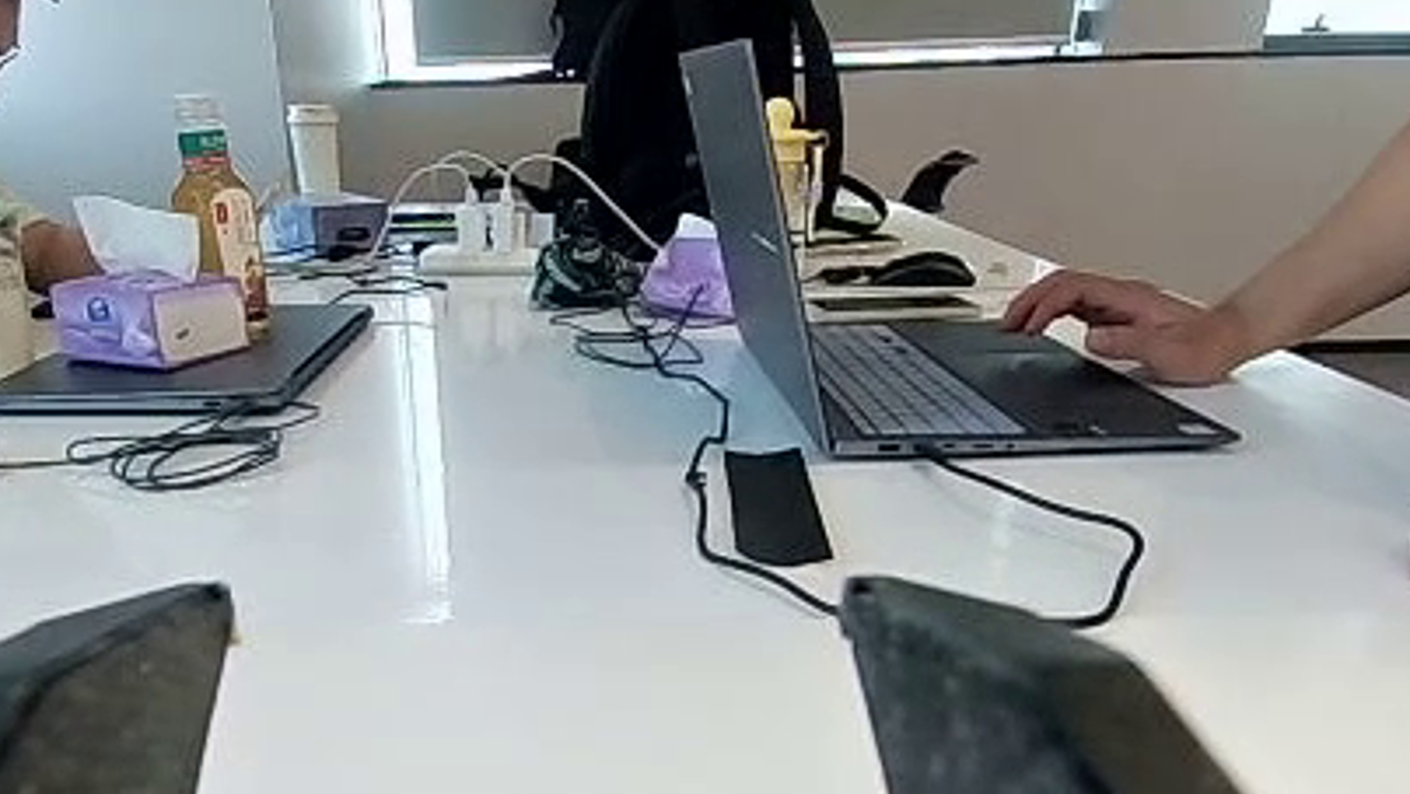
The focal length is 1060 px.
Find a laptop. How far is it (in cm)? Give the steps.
Location: (239, 383)
Endpoints: (23, 415), (350, 342)
Apparent span = √((350 − 23)² + (415 − 342)²) = 335 px
True span ≈ 26.2 cm
Depth = focal length × true span / apparent span = 1060 × 26.2 / 335 = 82.9 cm
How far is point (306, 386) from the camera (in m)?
0.828
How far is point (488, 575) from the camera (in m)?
0.511
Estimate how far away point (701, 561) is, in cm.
52.1
